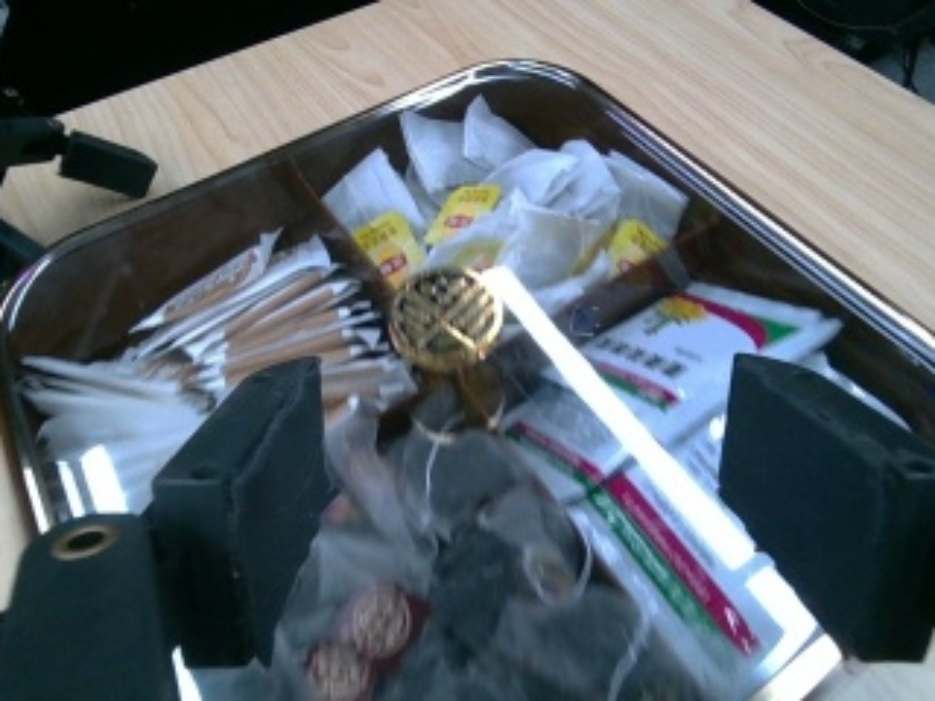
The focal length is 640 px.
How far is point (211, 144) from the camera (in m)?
0.364
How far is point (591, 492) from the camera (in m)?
0.189
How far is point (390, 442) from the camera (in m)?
0.192
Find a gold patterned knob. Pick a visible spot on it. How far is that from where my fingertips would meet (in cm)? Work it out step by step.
Where the fingertips would meet: pixel (519, 387), depth ≈ 11.2 cm
Gold patterned knob: pixel (445, 316), depth ≈ 17.9 cm
Ahead = object depth − fingertip depth = 17.9 − 11.2 = 6.7 cm
Right of the fingertips ≈ -1.6 cm
Down from the fingertips ≈ -1.6 cm
Total distance = √(ahead² + right² + down²) = √(6.7² + (-1.6)² + (-1.6)²) = 7.1 cm
